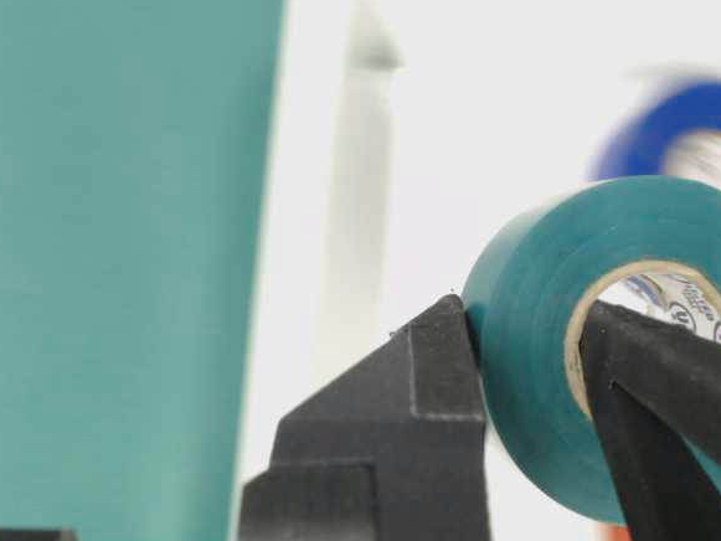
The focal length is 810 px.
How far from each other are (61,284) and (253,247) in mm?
55

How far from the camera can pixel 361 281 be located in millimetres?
241

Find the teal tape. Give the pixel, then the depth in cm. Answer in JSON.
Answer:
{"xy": [534, 299], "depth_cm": 14.8}

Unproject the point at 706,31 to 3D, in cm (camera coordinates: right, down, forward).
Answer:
(11.3, -7.8, 26.5)

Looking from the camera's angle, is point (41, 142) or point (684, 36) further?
point (684, 36)

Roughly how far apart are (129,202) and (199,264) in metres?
0.027

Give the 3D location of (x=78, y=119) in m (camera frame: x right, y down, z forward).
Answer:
(-0.082, -0.044, 0.234)

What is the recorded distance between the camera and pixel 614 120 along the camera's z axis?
27.2 cm

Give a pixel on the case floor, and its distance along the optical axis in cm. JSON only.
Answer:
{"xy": [441, 187], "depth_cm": 25.4}

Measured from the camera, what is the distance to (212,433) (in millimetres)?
224

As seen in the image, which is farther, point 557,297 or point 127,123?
point 127,123

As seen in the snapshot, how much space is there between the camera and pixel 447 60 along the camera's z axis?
262 millimetres

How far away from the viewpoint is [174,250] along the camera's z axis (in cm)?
23.2

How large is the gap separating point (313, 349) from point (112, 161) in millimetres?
84

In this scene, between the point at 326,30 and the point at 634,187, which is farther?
the point at 326,30

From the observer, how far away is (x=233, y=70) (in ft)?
0.811

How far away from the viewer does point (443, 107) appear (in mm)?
260

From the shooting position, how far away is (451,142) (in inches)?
10.14

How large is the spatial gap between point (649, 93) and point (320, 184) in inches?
5.13
